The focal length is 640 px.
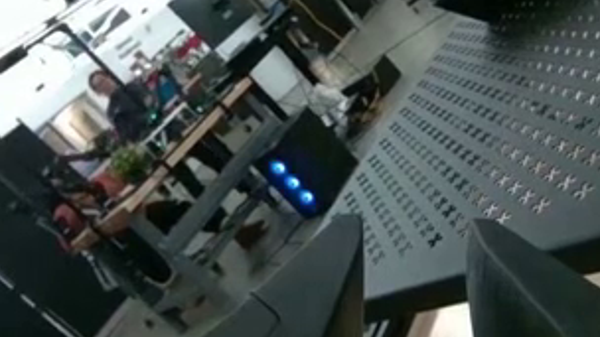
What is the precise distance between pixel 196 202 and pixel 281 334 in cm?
347.4

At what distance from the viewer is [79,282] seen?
3773mm

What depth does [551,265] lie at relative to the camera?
0.273 feet

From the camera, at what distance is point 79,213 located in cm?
357.3

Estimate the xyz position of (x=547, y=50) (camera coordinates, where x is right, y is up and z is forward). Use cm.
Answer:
(12.3, 5.9, 30.3)

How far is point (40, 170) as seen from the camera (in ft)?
11.83

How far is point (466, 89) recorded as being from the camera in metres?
0.35

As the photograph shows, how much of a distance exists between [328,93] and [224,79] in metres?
0.57

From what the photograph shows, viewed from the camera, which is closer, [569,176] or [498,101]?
[569,176]

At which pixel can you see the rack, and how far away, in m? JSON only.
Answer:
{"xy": [599, 117], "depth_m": 0.221}

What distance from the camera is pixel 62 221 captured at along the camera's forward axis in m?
3.62

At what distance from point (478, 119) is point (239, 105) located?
3.21 meters

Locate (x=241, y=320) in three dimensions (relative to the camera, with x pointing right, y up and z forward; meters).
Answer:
(-0.006, -0.016, 0.071)

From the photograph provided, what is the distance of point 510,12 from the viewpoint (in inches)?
15.70

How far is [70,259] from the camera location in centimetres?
376.4

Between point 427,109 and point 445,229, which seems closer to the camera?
point 445,229

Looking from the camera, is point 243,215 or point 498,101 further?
point 243,215
